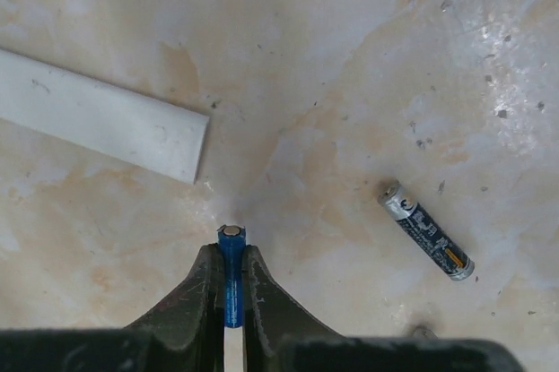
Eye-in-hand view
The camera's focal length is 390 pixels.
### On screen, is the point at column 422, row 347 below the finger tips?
yes

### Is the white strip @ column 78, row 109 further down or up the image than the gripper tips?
up

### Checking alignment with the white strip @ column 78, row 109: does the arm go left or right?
left

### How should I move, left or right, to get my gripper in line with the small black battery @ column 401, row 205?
right

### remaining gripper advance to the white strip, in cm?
4.6

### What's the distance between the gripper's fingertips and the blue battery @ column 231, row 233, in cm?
1.3

